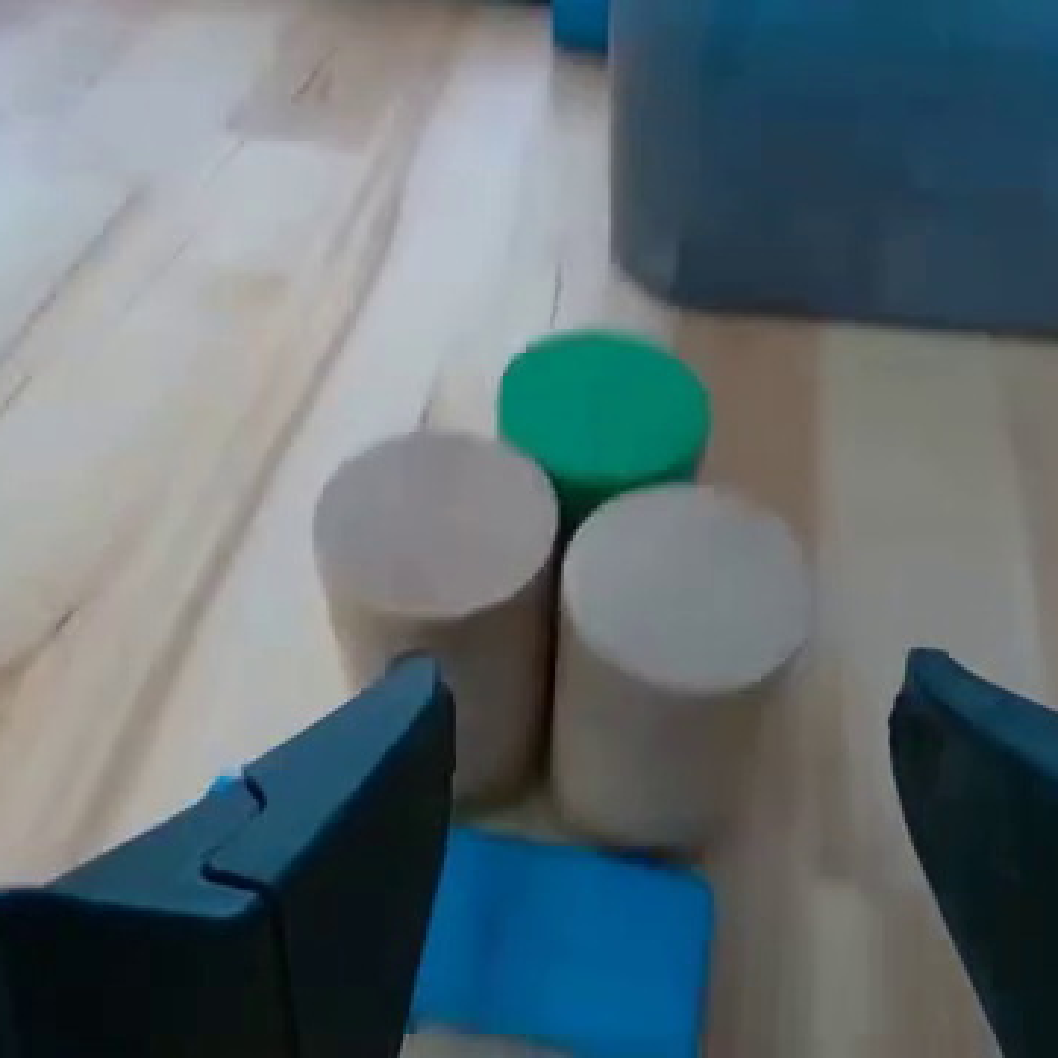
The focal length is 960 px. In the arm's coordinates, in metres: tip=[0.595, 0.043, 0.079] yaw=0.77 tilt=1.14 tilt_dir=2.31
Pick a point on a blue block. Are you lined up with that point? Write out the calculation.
Blue block: at (568, 927)
Going straight down, the gripper lands at: (664, 729)
Offset right in the image: about -0.010 m
Offset up in the image: about -0.009 m
Image right, in the arm's axes = (cos(yaw), sin(yaw)) = (cos(0.77), sin(0.77)) = (0.718, 0.696)
Image up, in the arm's axes = (-sin(yaw), cos(yaw)) = (-0.696, 0.718)
Move = offset right * image right + offset up * image up = -0.010 * (0.718, 0.696) + (-0.009) * (-0.696, 0.718) = (-0.001, -0.013) m
Goal = tip + move = (0.595, 0.043) + (-0.001, -0.013) = (0.594, 0.030) m
Distance to move = sqrt((-0.001)^2 + (-0.013)^2) = 0.013 m
Lined up (within 0.02 m)? 0.013 < 0.02, so yes
